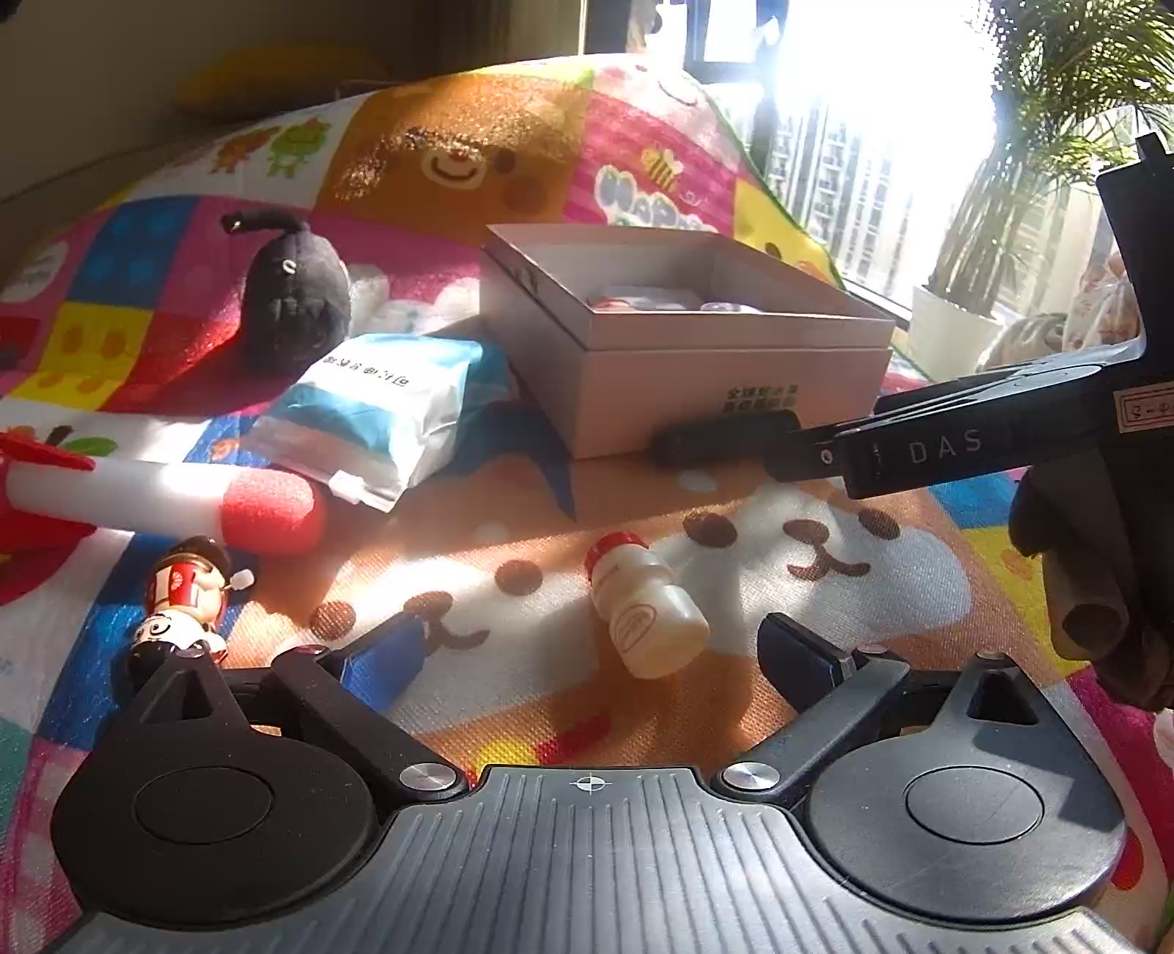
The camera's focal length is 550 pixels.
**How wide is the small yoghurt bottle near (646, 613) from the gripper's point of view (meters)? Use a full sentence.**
The estimated width of the small yoghurt bottle near (646, 613) is 0.024m.

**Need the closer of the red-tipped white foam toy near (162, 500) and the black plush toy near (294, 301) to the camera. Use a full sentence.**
The nearer to the camera, of the red-tipped white foam toy near (162, 500) and the black plush toy near (294, 301), is the red-tipped white foam toy.

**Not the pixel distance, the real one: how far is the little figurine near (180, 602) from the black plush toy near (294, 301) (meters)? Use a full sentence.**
A string stretched from the little figurine near (180, 602) to the black plush toy near (294, 301) would measure 0.199m.

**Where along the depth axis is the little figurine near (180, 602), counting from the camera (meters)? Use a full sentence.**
The little figurine near (180, 602) is at a depth of 0.127m.

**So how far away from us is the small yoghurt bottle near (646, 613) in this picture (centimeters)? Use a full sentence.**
The small yoghurt bottle near (646, 613) is at a depth of 14.9cm.

